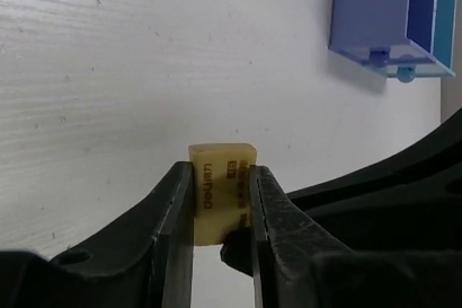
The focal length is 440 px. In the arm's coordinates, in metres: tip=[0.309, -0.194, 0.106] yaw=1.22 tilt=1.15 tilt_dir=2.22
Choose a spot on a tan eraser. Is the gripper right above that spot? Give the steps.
Tan eraser: pixel (221, 164)
Spot straight below the gripper: (223, 172)
Offset right in the image ≈ -0.005 m
Offset up in the image ≈ 0.003 m
Image right, in the arm's axes = (cos(yaw), sin(yaw)) = (cos(1.22), sin(1.22)) = (0.344, 0.939)
Image up, in the arm's axes = (-sin(yaw), cos(yaw)) = (-0.939, 0.344)
Move = offset right × image right + offset up × image up = -0.005 × (0.344, 0.939) + 0.003 × (-0.939, 0.344) = (-0.005, -0.004) m
Goal = tip + move = (0.309, -0.194) + (-0.005, -0.004) = (0.304, -0.198) m
Length of the move = √((-0.005)² + (-0.004)²) = 0.006 m
Lined up (within 0.02 m)? 0.006 < 0.02, so yes
